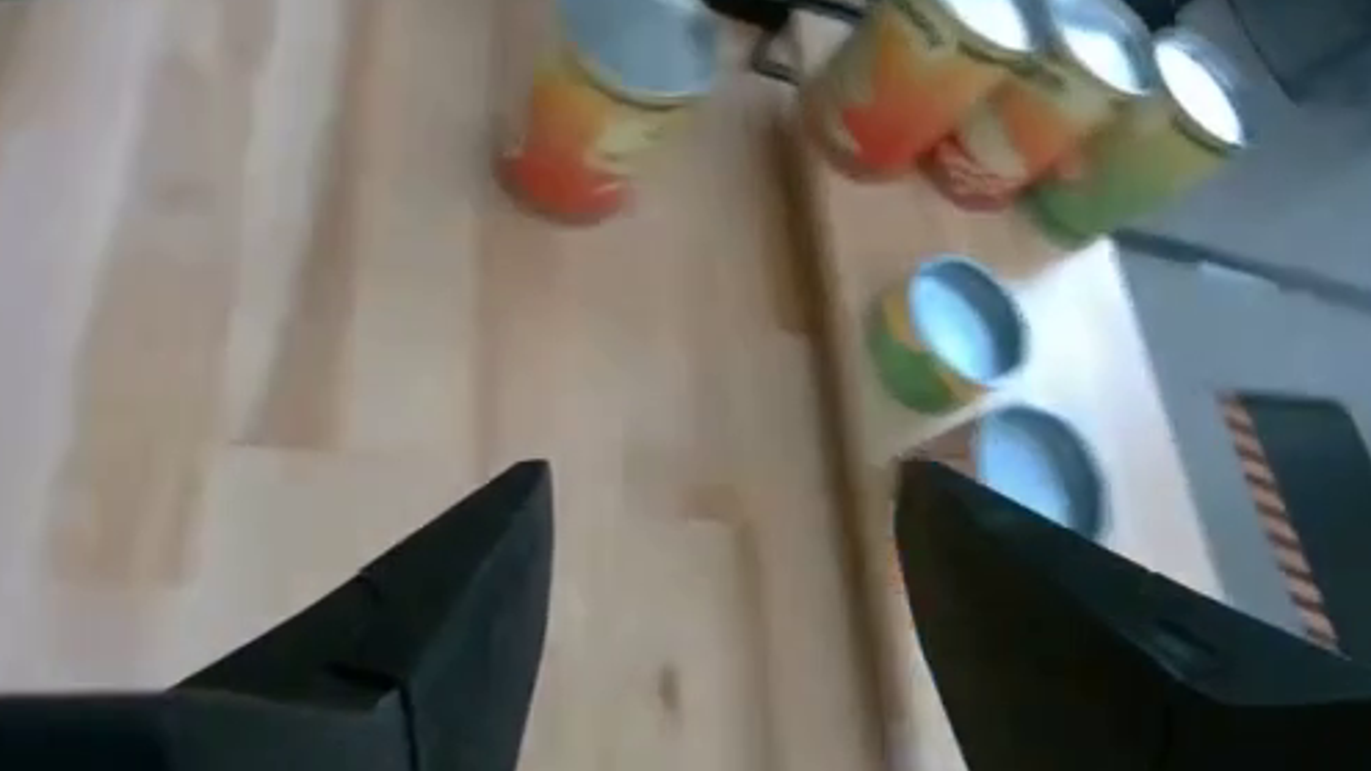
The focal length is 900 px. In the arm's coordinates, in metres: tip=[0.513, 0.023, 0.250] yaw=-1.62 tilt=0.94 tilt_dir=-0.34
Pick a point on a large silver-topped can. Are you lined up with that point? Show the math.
Large silver-topped can: pixel (938, 42)
Going straight down, the gripper lands at: (429, 747)
Offset right in the picture ≈ 0.152 m
Offset up in the picture ≈ 0.261 m
Picture right, in the arm's axes = (cos(yaw), sin(yaw)) = (cos(-1.62), sin(-1.62)) = (-0.049, -0.999)
Picture up, in the arm's axes = (-sin(yaw), cos(yaw)) = (0.999, -0.049)
Move = offset right × picture right + offset up × picture up = 0.152 × (-0.049, -0.999) + 0.261 × (0.999, -0.049) = (0.253, -0.165) m
New position = tip + move = (0.513, 0.023) + (0.253, -0.165) = (0.766, -0.142) m
Length of the move = √(0.253² + (-0.165)²) = 0.302 m
Lined up (within 0.02 m)? 0.302 ≥ 0.02, so no
